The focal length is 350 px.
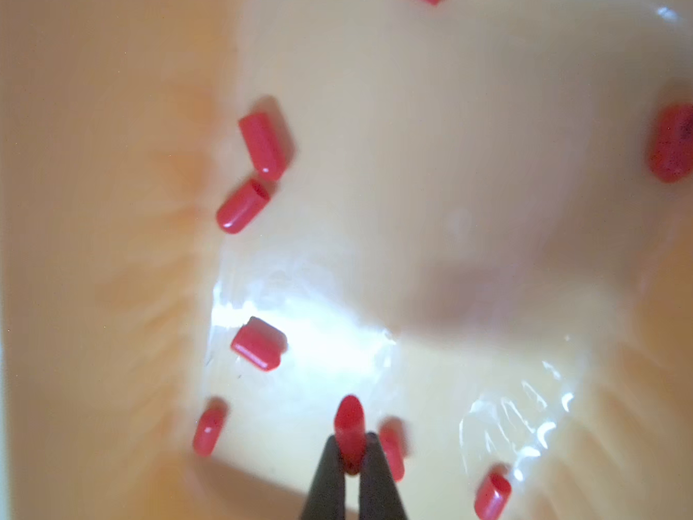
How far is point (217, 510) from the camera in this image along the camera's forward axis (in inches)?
6.31

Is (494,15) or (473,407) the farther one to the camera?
(473,407)

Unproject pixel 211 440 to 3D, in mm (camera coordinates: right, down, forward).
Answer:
(-55, 69, 145)

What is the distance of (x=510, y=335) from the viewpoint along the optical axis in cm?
12.2

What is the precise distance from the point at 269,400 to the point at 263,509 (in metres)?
0.06

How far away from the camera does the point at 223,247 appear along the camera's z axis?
12.4cm

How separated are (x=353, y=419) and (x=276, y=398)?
5.9 centimetres

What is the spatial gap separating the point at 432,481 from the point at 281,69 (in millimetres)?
153

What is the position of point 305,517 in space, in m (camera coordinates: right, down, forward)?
(-0.008, 0.046, 0.068)

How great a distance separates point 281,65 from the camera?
104 millimetres

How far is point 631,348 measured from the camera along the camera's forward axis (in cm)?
10.9

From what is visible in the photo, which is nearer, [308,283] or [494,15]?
[494,15]

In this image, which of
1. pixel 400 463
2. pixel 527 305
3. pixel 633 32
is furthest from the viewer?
pixel 400 463

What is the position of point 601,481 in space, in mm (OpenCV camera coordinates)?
(80, 65, 110)

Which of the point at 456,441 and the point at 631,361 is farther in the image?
the point at 456,441

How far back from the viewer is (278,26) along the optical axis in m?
0.10

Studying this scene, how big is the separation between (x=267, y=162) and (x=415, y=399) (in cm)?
9.6

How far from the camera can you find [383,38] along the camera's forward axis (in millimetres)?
99

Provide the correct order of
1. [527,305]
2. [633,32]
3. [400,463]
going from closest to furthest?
[633,32] → [527,305] → [400,463]

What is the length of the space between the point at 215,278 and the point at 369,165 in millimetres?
67

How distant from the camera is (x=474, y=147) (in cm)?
10.5

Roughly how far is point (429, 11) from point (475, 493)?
16.2 centimetres

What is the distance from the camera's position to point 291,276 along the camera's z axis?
4.88 inches
